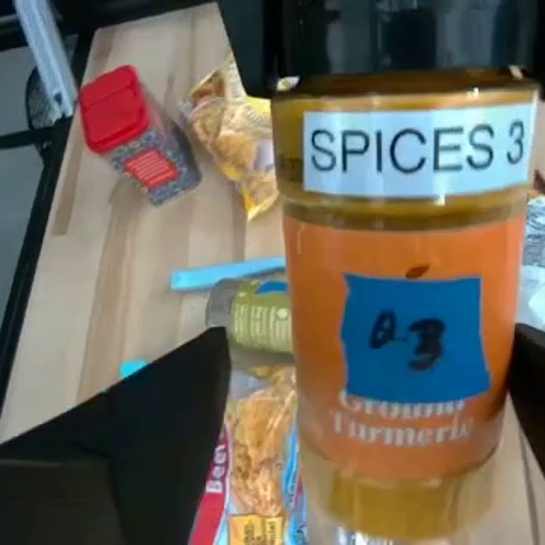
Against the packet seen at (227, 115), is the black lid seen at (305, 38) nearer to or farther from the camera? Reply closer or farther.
closer
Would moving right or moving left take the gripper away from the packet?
right
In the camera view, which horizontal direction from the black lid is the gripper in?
right
